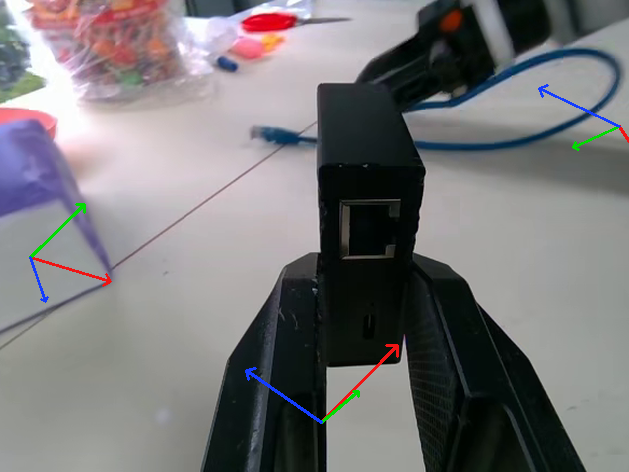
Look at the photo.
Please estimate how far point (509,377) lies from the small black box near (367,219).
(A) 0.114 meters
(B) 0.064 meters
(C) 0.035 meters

(C)

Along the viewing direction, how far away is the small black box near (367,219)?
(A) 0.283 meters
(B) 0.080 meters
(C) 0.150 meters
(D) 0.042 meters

(B)

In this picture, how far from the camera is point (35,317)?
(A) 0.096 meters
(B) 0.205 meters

(B)

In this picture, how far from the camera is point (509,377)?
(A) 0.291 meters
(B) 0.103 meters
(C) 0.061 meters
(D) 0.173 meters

(C)

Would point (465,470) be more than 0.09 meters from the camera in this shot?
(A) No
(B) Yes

(A)

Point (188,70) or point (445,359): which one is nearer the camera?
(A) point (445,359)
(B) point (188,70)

(A)

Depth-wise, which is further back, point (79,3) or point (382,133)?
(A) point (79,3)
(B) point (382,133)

(A)

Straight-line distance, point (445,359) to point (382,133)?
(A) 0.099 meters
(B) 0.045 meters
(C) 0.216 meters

(B)

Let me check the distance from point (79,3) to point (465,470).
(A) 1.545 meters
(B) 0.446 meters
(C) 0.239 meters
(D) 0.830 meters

(B)

